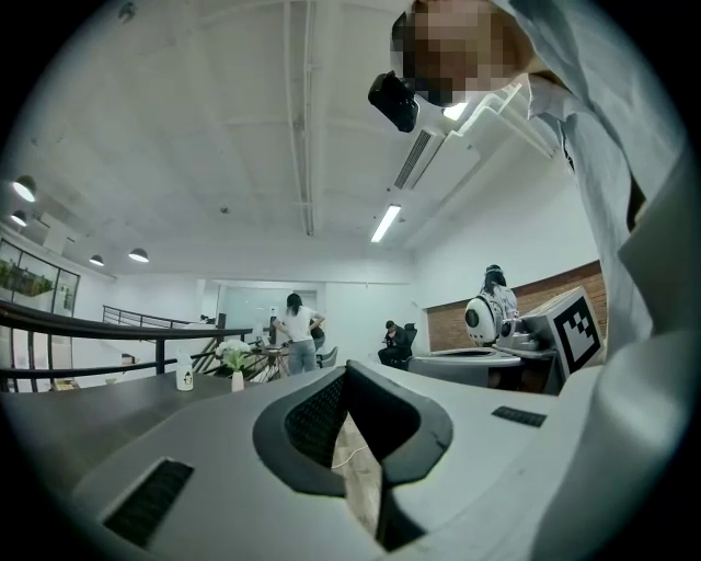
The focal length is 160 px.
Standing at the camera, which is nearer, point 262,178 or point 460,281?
point 262,178

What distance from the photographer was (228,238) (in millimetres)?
3662

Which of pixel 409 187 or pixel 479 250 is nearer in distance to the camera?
pixel 409 187

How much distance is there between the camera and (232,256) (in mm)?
3627

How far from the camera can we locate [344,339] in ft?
12.683

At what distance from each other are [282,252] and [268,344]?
2285 millimetres

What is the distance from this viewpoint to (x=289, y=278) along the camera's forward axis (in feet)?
12.557

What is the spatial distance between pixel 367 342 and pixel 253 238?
391.7cm

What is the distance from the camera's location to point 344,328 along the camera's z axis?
12.837ft

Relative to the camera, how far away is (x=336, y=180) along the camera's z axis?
2621 mm

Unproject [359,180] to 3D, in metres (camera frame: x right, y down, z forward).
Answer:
(0.158, -1.749, 2.605)

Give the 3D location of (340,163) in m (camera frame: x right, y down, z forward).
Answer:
(-0.168, -1.854, 2.289)

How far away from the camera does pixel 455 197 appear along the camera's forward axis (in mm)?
2610

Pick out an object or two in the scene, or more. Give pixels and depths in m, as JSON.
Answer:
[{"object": "vase", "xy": [238, 380], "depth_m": 0.629}]

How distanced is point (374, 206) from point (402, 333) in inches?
109.01

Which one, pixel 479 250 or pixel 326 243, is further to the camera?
pixel 326 243

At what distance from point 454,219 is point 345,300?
3071 mm

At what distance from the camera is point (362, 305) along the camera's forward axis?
160.47 inches
